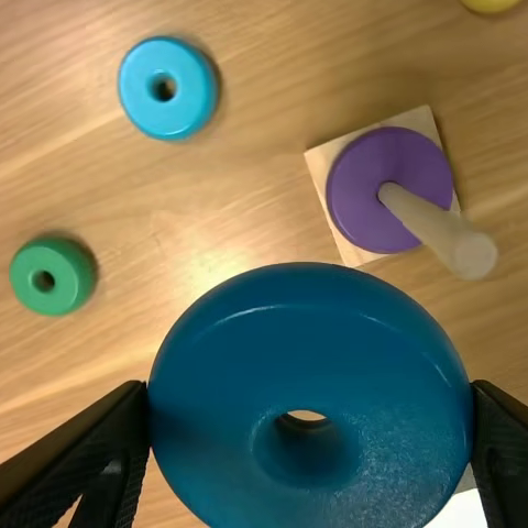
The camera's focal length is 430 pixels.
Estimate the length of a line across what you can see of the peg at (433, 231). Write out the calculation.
True size ≈ 1.5 cm
Edges: (424, 244), (449, 210)
Apparent size = √((449 − 424)² + (244 − 210)²) = 42 px
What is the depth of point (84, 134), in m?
0.296
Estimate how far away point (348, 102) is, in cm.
28.4
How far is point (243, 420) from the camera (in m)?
0.083
